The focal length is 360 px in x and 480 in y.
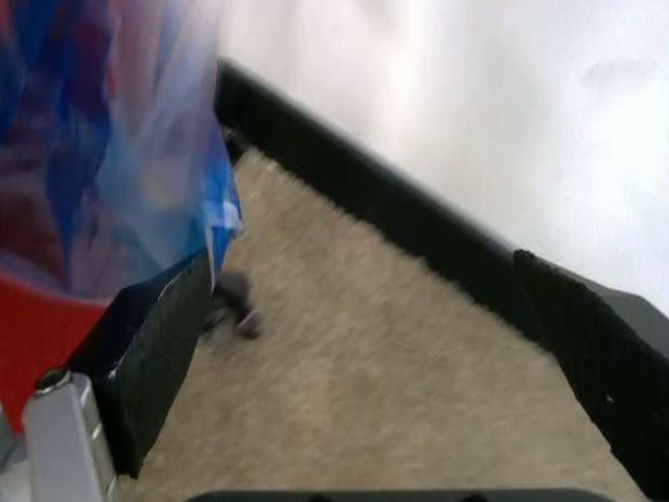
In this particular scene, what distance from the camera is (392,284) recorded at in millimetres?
293

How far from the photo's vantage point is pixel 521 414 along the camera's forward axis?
260 millimetres

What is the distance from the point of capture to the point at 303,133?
312 mm

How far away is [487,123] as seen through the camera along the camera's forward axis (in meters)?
0.26

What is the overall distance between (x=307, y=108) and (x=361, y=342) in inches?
6.17

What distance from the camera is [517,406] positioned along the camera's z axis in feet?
0.86

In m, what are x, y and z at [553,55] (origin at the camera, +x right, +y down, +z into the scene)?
(0.142, -0.095, 0.231)

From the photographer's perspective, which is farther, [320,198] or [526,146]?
[320,198]

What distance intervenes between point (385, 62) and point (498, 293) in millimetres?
166

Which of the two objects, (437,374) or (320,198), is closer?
(437,374)

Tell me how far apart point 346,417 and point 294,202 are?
15.1 centimetres

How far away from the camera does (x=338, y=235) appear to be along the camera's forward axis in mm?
307

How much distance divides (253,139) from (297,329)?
6.14 inches

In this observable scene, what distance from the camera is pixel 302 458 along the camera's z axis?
0.642 ft

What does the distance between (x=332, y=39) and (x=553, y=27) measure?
0.15m

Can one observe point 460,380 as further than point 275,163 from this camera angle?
No

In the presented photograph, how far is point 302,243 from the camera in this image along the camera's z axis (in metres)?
0.29

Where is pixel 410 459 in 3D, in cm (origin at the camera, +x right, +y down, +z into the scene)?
(4.7, 9.6, 21.8)

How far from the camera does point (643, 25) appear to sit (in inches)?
8.30

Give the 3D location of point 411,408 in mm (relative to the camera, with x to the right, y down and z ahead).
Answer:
(52, 79, 238)
